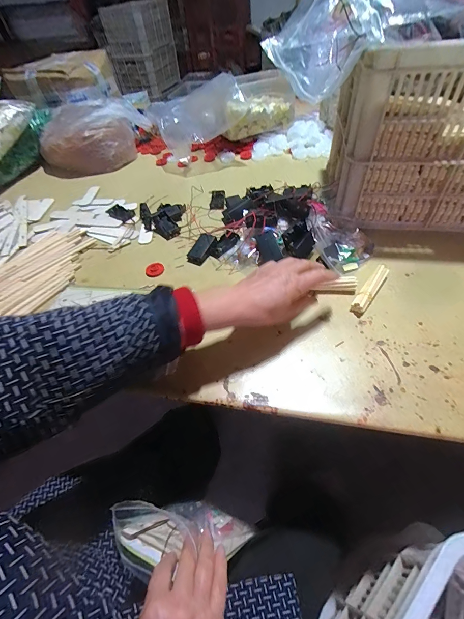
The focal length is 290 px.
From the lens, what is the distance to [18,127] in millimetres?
747

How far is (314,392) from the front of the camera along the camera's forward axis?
1.179 feet

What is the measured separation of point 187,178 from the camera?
0.745 metres

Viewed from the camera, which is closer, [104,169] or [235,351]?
[235,351]

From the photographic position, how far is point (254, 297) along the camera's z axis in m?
0.348

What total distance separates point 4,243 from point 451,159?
2.688ft

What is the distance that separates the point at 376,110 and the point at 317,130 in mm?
451

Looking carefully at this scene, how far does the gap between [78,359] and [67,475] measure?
357mm

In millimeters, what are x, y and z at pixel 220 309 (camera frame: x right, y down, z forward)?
(-13, 0, 335)

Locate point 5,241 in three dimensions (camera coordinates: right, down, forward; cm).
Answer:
(-46.5, -13.9, 59.9)

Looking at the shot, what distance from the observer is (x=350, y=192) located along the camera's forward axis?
1.711ft

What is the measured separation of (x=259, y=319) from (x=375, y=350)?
169 millimetres

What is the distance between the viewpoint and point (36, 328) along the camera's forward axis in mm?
273

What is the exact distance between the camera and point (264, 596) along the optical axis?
1.253 ft

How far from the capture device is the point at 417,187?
19.29 inches

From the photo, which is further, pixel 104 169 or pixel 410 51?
pixel 104 169

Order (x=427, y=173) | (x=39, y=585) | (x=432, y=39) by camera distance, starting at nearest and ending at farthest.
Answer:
(x=39, y=585) < (x=432, y=39) < (x=427, y=173)

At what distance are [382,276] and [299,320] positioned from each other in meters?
0.156

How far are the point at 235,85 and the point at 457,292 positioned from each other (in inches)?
25.37

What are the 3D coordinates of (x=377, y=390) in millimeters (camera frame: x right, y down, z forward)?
(177, 98, 356)

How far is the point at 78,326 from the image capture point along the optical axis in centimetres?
28.5

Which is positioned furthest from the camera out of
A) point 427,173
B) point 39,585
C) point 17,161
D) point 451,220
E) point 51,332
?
point 17,161

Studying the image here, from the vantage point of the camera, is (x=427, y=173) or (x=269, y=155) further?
(x=269, y=155)
